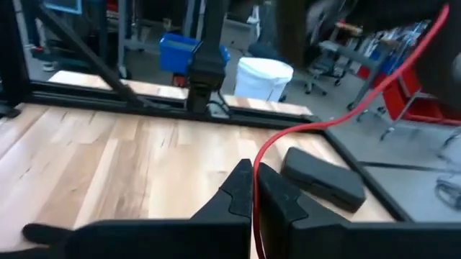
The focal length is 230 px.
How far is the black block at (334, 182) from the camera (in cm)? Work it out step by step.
True size ≈ 15.8 cm
Edges: (284, 158), (365, 198)
Size in pixels = √((365 − 284)² + (198 − 158)²) = 90 px
Distance from the camera = focal length × true size ÷ size in pixels = 230 × 15.8 ÷ 90 = 40.4 cm
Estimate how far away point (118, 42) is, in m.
2.11
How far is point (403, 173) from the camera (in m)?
2.12
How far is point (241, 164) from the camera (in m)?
0.10
